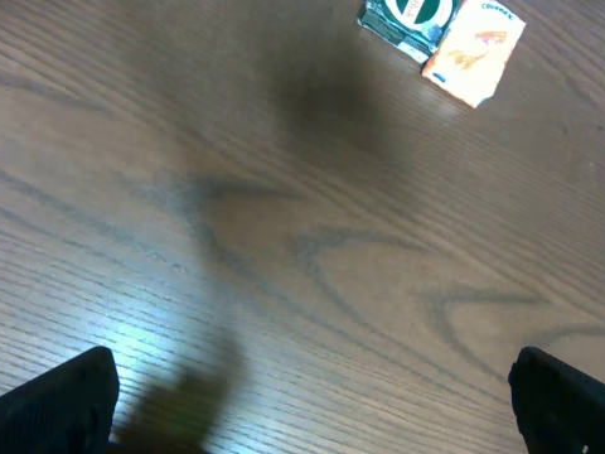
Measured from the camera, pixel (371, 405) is 29.1 cm away.
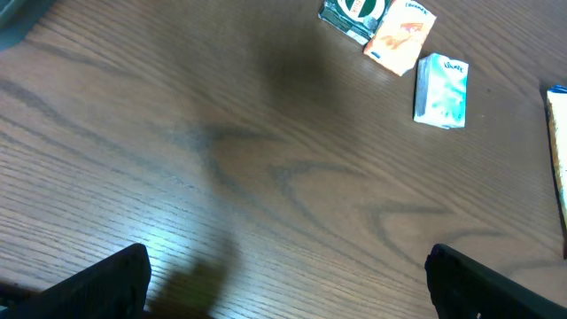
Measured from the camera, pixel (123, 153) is 25.1 cm away.
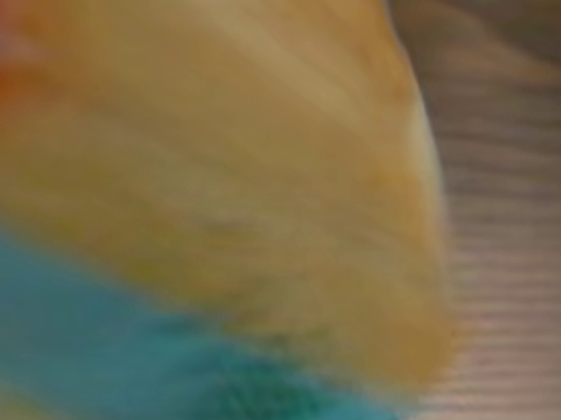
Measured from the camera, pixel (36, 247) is 8.3 cm away.
